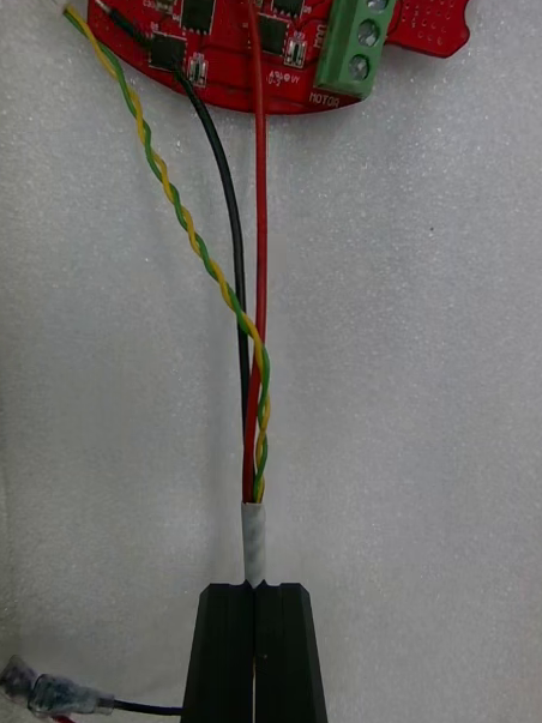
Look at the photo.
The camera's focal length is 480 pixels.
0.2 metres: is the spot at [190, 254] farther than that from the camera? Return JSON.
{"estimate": false}
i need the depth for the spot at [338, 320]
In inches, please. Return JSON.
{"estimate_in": 4.3}
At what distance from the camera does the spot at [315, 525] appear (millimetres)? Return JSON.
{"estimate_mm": 123}
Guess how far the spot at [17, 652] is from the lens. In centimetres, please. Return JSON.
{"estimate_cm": 12.3}
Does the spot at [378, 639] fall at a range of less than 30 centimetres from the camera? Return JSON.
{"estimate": true}
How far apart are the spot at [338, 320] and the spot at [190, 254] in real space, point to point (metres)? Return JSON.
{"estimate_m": 0.036}
